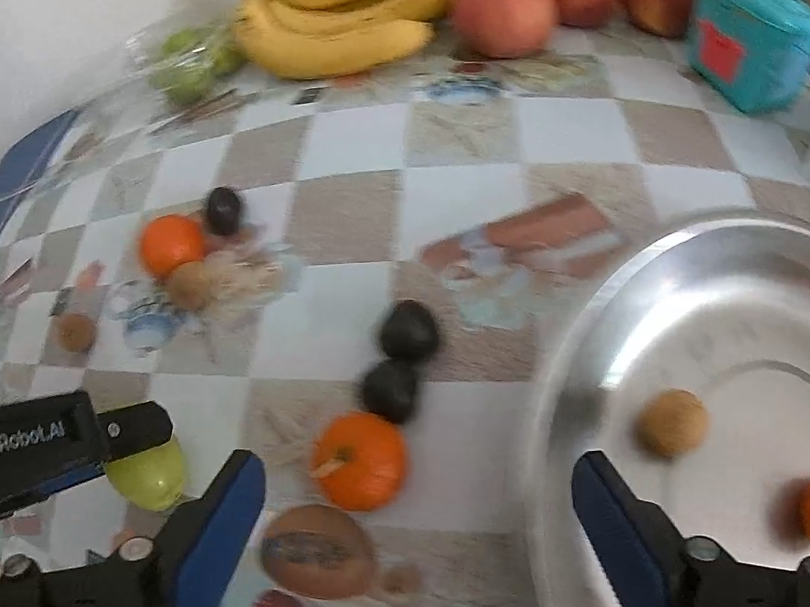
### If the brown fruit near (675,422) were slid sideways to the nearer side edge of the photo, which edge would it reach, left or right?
right

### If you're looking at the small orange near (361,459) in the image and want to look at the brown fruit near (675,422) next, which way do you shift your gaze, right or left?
right

